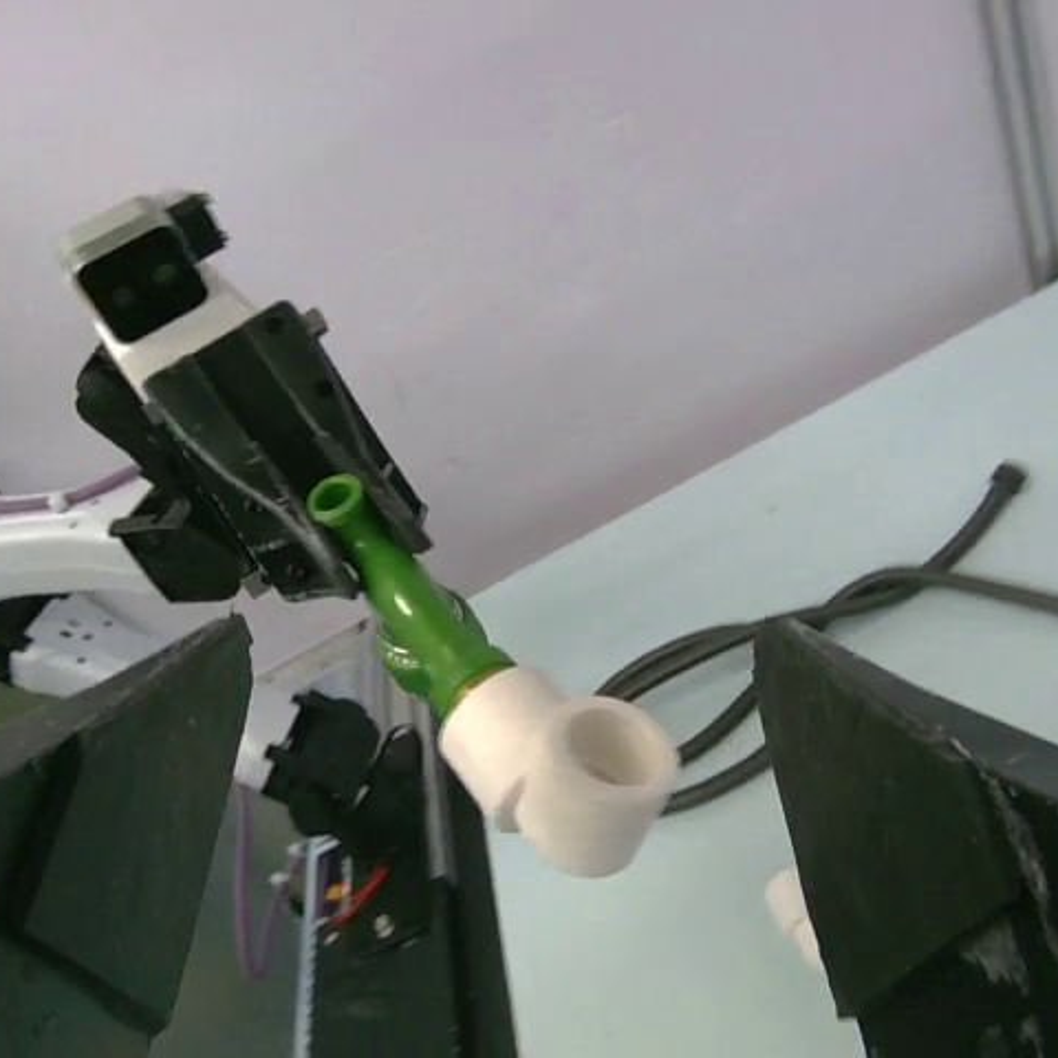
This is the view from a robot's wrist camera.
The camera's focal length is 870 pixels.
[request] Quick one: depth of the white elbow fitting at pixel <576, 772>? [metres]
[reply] 0.204 metres or so.
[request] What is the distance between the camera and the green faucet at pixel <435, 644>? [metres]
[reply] The camera is 0.258 metres from the green faucet at pixel <435, 644>.
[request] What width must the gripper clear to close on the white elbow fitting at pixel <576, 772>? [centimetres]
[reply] Roughly 3.9 centimetres.
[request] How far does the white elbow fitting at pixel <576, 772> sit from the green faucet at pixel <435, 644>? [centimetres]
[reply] roughly 7.0 centimetres
